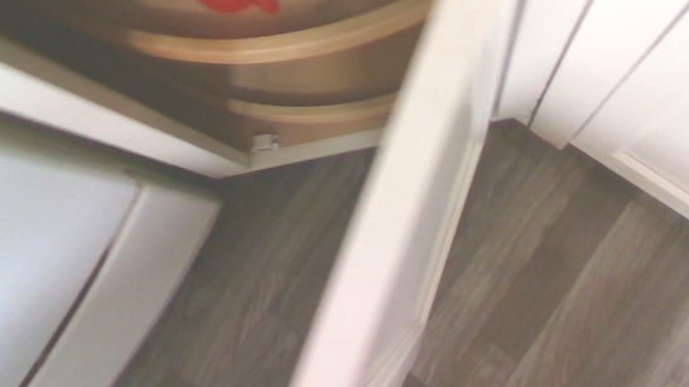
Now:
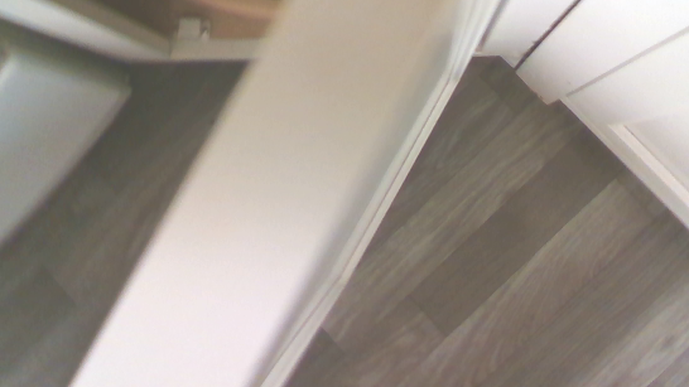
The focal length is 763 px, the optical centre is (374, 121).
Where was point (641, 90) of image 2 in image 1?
[624, 116]
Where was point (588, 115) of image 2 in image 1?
[595, 149]
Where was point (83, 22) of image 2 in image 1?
[196, 148]
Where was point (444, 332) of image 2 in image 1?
[517, 357]
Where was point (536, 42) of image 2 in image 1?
[539, 100]
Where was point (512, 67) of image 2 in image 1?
[526, 125]
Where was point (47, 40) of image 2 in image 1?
[162, 171]
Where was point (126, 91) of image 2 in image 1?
[220, 203]
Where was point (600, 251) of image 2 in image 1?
[632, 263]
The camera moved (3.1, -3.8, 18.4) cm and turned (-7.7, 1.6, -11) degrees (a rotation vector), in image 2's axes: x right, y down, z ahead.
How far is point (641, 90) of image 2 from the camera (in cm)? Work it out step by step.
Same point in image 1: (624, 116)
Lens distortion: small
Without the rotation = (624, 116) rotated by (7.7, -1.6, 11) degrees = (608, 60)
Parallax in x = 608 - 641 = -33 px
Pixels from centre = 608 - 374 = 234 px
Depth = (focal length * move right - pixels from centre * move ahead) / parallax = (763 * 3.1 - 234 * 18.4) / (-33) = (2365.3 - 4305.6) / (-33) = -1940.3 / (-33) = 58.8 cm
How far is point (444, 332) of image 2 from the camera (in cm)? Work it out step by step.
Same point in image 1: (517, 357)
Lens distortion: small
Without the rotation = (517, 357) rotated by (7.7, -1.6, 11) degrees = (455, 268)
Parallax in y = 268 - 332 = -64 px
Pixels from centre = 268 - 121 = 147 px
Depth = (focal length * move down - pixels from centre * move ahead) / parallax = (763 * (-3.8) - 147 * 18.4) / (-64) = (-2899.4 - 2704.8) / (-64) = -5604.2 / (-64) = 87.6 cm
